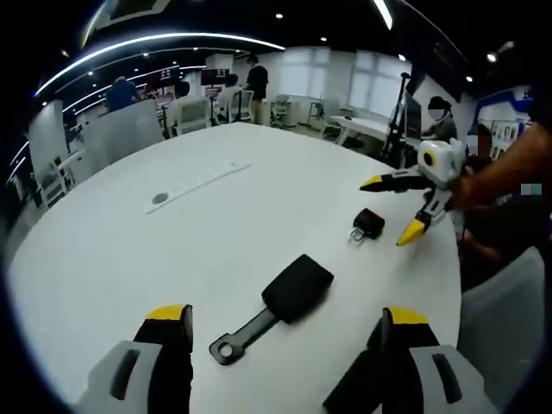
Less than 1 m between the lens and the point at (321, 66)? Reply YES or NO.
NO.
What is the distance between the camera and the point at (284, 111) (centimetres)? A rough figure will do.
344 cm.
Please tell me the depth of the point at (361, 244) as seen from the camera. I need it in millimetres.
280 mm.
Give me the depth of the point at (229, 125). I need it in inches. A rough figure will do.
35 in.
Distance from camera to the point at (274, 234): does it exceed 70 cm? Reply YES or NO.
NO.
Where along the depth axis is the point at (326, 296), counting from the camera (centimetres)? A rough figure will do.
21 cm.
